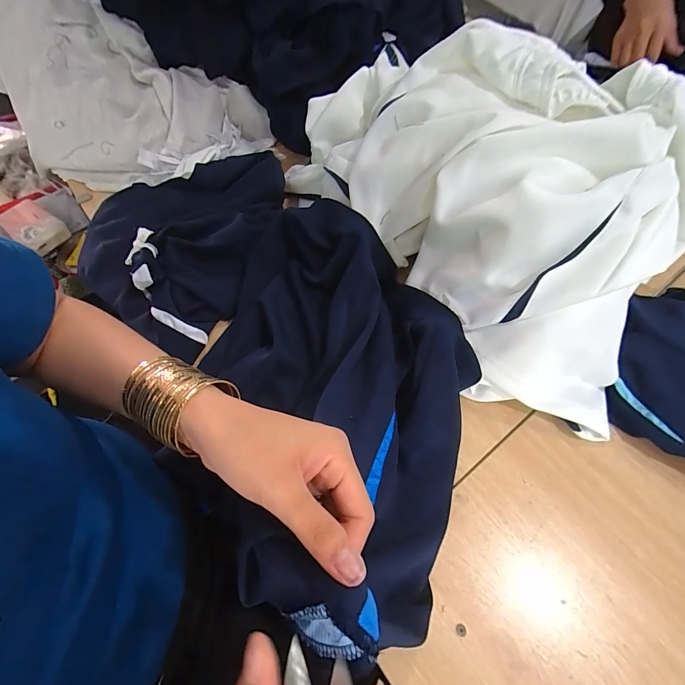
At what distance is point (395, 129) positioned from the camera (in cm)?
42.9

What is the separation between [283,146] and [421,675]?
0.776 meters

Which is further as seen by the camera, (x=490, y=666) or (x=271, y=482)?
(x=490, y=666)

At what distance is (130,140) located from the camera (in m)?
0.564

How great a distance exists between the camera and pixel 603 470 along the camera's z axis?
1.290ft

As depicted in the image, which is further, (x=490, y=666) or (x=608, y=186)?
(x=608, y=186)

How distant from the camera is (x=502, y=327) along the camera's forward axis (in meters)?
0.408

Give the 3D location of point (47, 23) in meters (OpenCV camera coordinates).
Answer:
(-0.543, -0.584, 0.591)

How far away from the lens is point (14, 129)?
792 mm

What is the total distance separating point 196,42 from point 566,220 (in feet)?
2.133

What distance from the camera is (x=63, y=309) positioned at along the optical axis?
275mm

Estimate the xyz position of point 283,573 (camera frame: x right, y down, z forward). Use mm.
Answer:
(-31, 116, 177)

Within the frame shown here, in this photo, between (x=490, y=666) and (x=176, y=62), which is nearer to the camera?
(x=490, y=666)

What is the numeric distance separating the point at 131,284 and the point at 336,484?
398 mm

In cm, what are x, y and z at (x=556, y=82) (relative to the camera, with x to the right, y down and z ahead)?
(23.0, -28.4, 39.4)

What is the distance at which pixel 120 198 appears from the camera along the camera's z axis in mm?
495

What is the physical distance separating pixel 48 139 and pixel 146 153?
230 mm

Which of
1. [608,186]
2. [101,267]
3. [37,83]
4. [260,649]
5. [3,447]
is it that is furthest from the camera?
[37,83]

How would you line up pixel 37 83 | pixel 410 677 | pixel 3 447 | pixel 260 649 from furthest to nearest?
pixel 37 83, pixel 410 677, pixel 3 447, pixel 260 649

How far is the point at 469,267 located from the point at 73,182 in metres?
0.678

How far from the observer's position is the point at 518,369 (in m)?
0.402

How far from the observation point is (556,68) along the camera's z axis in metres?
0.383

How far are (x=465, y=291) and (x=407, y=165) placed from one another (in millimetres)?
170
